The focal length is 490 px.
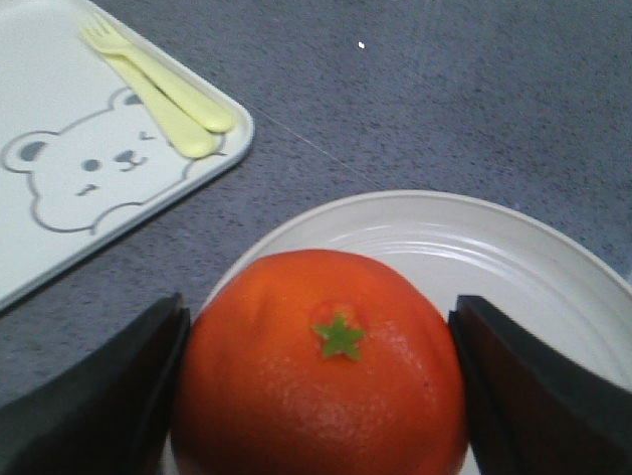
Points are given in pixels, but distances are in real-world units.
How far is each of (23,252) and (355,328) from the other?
8.40 inches

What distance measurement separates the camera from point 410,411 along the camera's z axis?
86 millimetres

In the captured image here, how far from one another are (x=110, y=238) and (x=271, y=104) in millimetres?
141

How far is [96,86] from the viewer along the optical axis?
324 millimetres

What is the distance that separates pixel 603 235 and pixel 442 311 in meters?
0.109

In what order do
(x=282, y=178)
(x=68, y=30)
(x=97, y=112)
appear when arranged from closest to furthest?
(x=282, y=178)
(x=97, y=112)
(x=68, y=30)

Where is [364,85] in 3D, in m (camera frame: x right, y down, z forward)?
(0.034, -0.107, 0.342)

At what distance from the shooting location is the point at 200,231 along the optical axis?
0.848 feet

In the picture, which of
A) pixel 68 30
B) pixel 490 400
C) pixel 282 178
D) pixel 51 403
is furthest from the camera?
pixel 68 30

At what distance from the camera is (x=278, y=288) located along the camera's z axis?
9.8 cm

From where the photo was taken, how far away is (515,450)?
0.283 ft

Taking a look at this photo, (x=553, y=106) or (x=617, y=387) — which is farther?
(x=553, y=106)

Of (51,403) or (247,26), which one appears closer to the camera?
(51,403)

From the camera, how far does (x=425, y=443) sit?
0.087m

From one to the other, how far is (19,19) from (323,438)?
1.363ft

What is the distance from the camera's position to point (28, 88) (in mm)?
320

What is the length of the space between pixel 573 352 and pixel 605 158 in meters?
0.146

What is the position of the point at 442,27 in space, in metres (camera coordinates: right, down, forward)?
(0.102, -0.169, 0.393)

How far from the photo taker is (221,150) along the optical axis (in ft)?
0.936

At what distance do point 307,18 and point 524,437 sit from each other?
0.379m

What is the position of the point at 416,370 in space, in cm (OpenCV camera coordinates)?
(1.8, 2.4, 9.0)

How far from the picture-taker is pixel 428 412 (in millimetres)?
88

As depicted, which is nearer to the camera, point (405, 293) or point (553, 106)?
point (405, 293)
